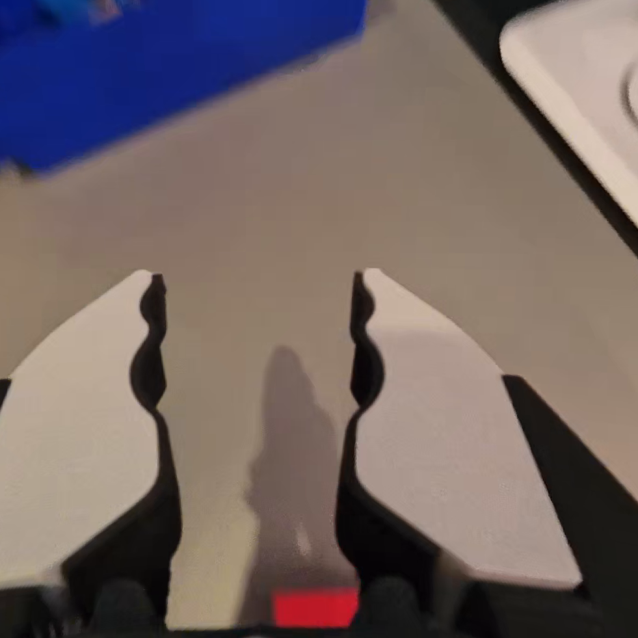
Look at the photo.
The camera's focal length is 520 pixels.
Give me the difference in range between the red block @ (315, 607) and the spot at pixel (609, 577), the first being farther. Round it. -> Approx. 16 cm.
What is the direct line distance between the red block @ (315, 607) and the spot at pixel (110, 278)? Round it. -> Approx. 23 cm.
how far the spot at pixel (609, 577) from the spot at pixel (328, 425)
Round it. -> Approx. 23 cm.
the depth at the spot at pixel (359, 289)? Round it. -> Approx. 12 cm.
How much is the distance from the spot at pixel (350, 45) to the spot at pixel (354, 491)? Round it. -> Approx. 40 cm.
Can you tell how far the spot at pixel (354, 491) is from the camera? Round it. -> Approx. 7 cm.
what depth is the spot at pixel (350, 45) at
Round it. -> Approx. 40 cm.
Give an estimate of the distance between the spot at pixel (359, 289) and the spot at pixel (34, 155). Round it. -> Approx. 32 cm.
